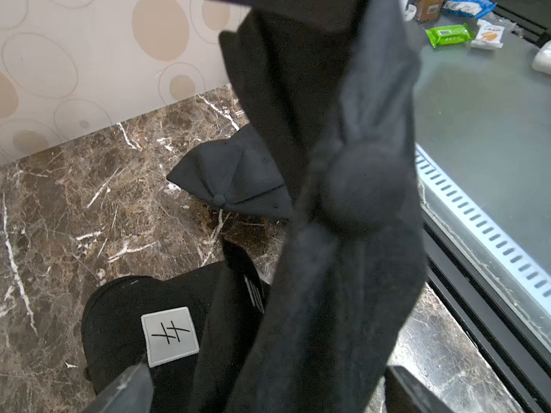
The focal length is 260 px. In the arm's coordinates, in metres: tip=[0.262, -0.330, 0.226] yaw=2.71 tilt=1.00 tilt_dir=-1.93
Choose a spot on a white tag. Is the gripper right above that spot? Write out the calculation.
White tag: pixel (171, 340)
Spot straight below the gripper: (286, 386)
Offset right in the picture ~ -0.109 m
Offset up in the picture ~ 0.037 m
Picture right, in the arm's axes = (cos(yaw), sin(yaw)) = (cos(2.71), sin(2.71)) = (-0.908, 0.418)
Picture up, in the arm's axes = (-sin(yaw), cos(yaw)) = (-0.418, -0.908)
Move = offset right * picture right + offset up * picture up = -0.109 * (-0.908, 0.418) + 0.037 * (-0.418, -0.908) = (0.084, -0.079) m
New position = tip + move = (0.262, -0.330) + (0.084, -0.079) = (0.346, -0.409) m
Length of the move = sqrt(0.084**2 + (-0.079)**2) = 0.115 m
Lined up (within 0.02 m)? 0.115 >= 0.02, so no
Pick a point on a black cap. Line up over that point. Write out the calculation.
Black cap: pixel (228, 172)
Spot straight below the gripper: (286, 386)
Offset right in the picture ~ -0.061 m
Offset up in the picture ~ 0.222 m
Picture right, in the arm's axes = (cos(yaw), sin(yaw)) = (cos(2.71), sin(2.71)) = (-0.908, 0.418)
Picture up, in the arm's axes = (-sin(yaw), cos(yaw)) = (-0.418, -0.908)
Move = offset right * picture right + offset up * picture up = -0.061 * (-0.908, 0.418) + 0.222 * (-0.418, -0.908) = (-0.037, -0.227) m
New position = tip + move = (0.262, -0.330) + (-0.037, -0.227) = (0.225, -0.557) m
Length of the move = sqrt((-0.037)**2 + (-0.227)**2) = 0.230 m
Lined up before moving (within 0.02 m)? 0.230 >= 0.02, so no
